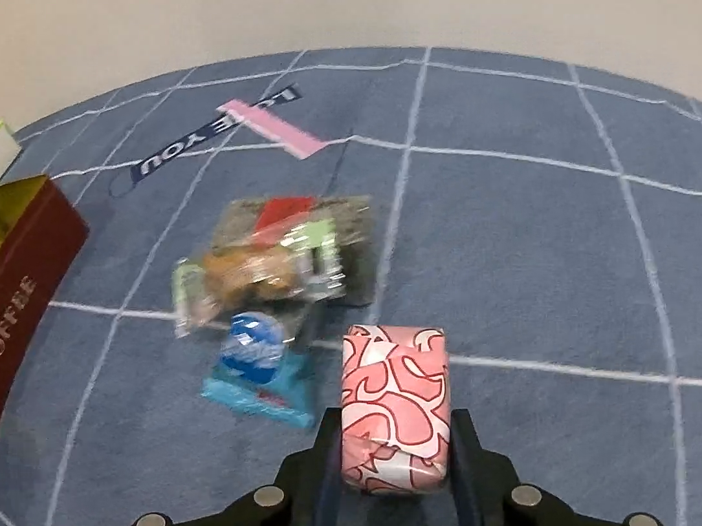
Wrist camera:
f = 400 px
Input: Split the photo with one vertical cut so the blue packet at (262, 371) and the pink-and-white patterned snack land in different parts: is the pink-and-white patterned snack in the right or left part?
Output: right
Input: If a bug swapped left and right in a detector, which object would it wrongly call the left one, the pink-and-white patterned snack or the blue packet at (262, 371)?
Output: the pink-and-white patterned snack
